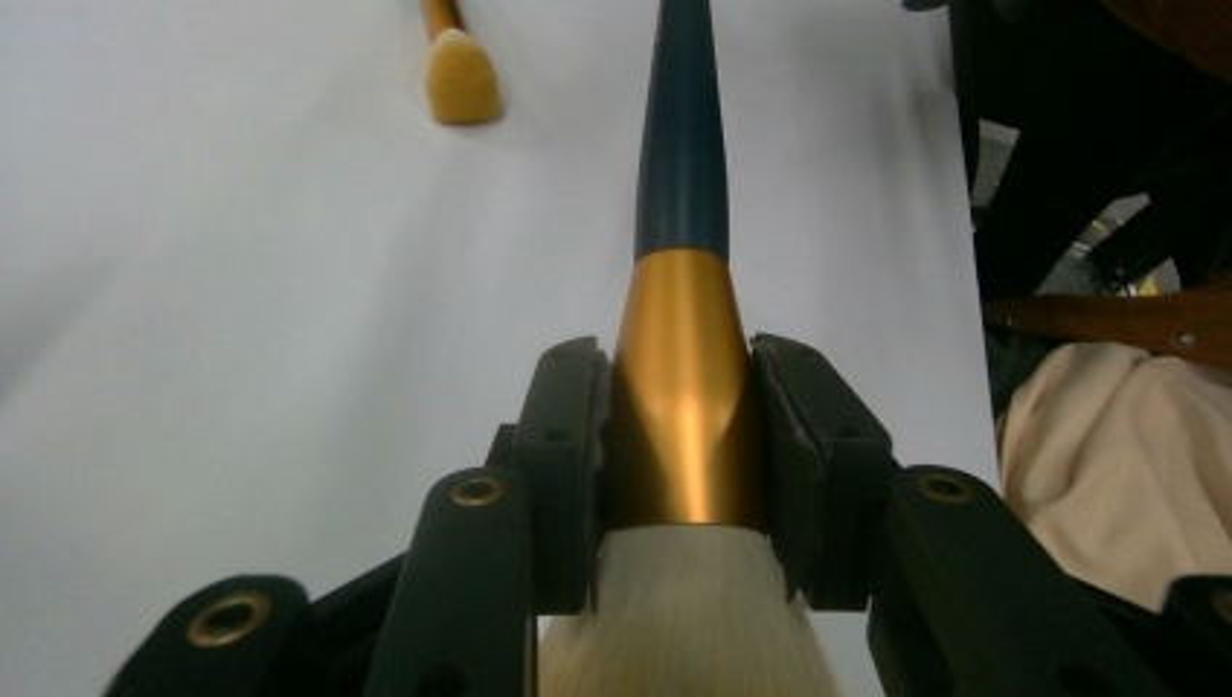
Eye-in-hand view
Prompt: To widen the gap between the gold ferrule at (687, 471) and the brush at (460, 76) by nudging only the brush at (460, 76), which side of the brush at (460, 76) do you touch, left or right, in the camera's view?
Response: Right.

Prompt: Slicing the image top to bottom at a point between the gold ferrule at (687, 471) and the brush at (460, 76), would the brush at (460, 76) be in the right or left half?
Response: Left.

